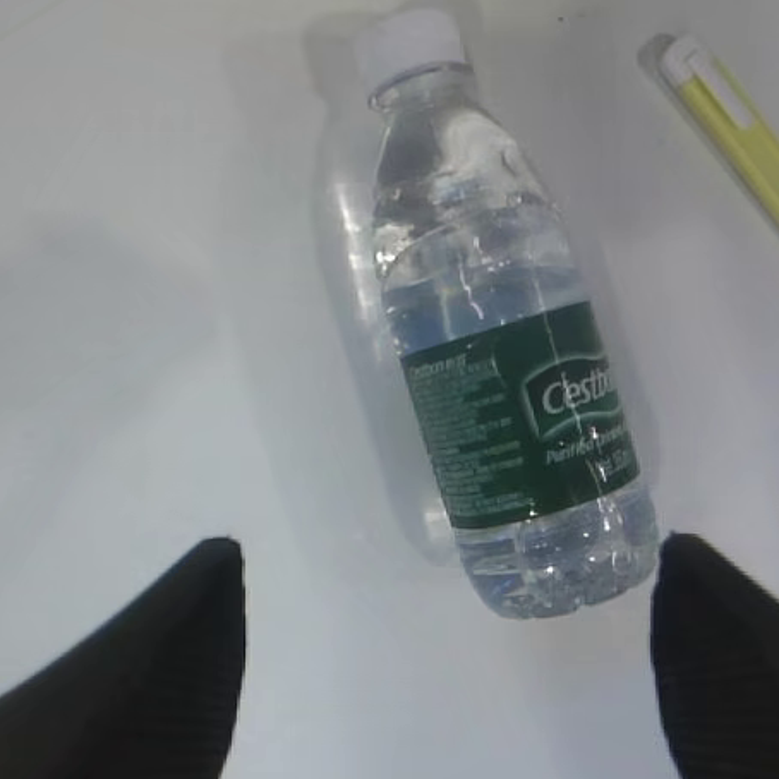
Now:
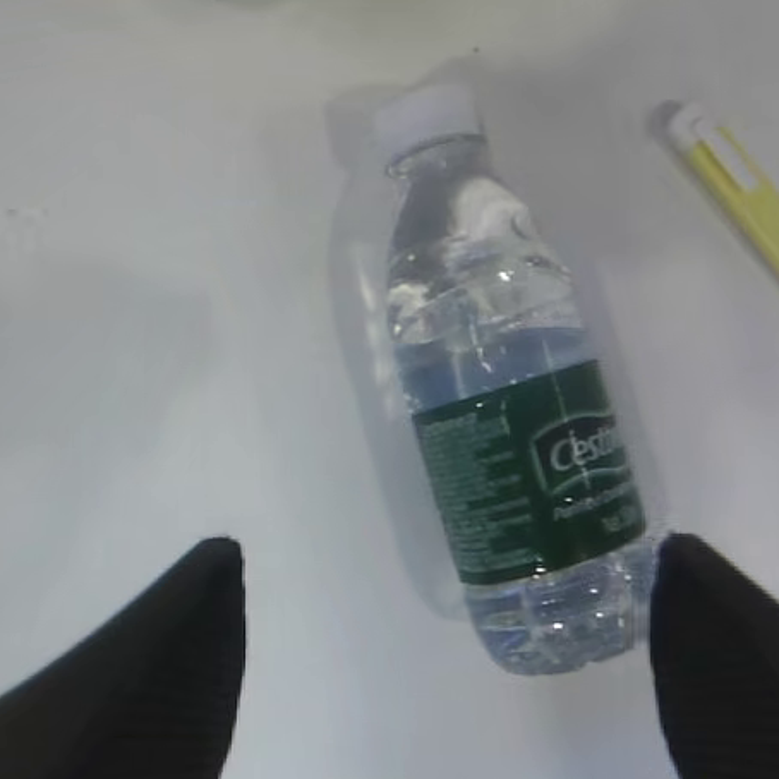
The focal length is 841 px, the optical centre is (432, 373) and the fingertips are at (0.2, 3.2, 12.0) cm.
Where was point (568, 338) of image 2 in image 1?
[560, 278]
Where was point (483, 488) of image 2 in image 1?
[473, 431]
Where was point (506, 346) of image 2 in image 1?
[496, 287]
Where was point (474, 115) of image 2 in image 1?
[460, 44]
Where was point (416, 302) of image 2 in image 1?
[402, 242]
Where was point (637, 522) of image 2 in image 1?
[630, 466]
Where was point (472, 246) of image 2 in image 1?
[460, 182]
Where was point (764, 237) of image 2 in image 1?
[759, 177]
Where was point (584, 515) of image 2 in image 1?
[576, 459]
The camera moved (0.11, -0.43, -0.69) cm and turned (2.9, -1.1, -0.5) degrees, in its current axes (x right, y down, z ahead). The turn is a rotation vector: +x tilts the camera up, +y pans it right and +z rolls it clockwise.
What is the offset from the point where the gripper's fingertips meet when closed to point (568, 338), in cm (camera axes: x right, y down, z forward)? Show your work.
In image 1: (560, 278)
Lens distortion: small
Without the rotation = (560, 278) rotated by (-2.9, 1.1, 0.5) degrees = (577, 322)
Parallax in y = 322 - 338 = -16 px
Pixels from centre = 322 - 373 = -51 px
Depth = (focal length * move down - pixels from centre * move ahead) / parallax = (841 * (-0.43) - (-51) * (-0.69)) / (-16) = (-361.63 - 35.19) / (-16) = -396.82 / (-16) = 24.8 cm
Right of the camera = (x - centre x) * depth / focal length = (568 - 432) * 24.8 / 841 = 4.0 cm
Down from the camera = (y - centre y) * depth / focal length = (338 - 373) * 24.8 / 841 = -1.0 cm
Offset = (right, down, depth) - fingertips = (4.0, -1.0, 24.8) - (0.2, 3.2, 12.0) = (3.8, -4.2, 12.8) cm
Is that point where the fingertips would close? no
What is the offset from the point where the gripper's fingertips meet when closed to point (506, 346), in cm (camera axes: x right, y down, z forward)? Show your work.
In image 1: (496, 287)
Lens distortion: small
Without the rotation = (496, 287) rotated by (-2.9, 1.1, 0.5) degrees = (513, 330)
Parallax in y = 330 - 346 = -16 px
Pixels from centre = 330 - 373 = -43 px
Depth = (focal length * move down - pixels from centre * move ahead) / parallax = (841 * (-0.43) - (-43) * (-0.69)) / (-16) = (-361.63 - 29.67) / (-16) = -391.3 / (-16) = 24.5 cm
Right of the camera = (x - centre x) * depth / focal length = (506 - 432) * 24.5 / 841 = 2.2 cm
Down from the camera = (y - centre y) * depth / focal length = (346 - 373) * 24.5 / 841 = -0.8 cm
Offset = (right, down, depth) - fingertips = (2.2, -0.8, 24.5) - (0.2, 3.2, 12.0) = (2.0, -4.0, 12.5) cm
Is that point where the fingertips would close? no
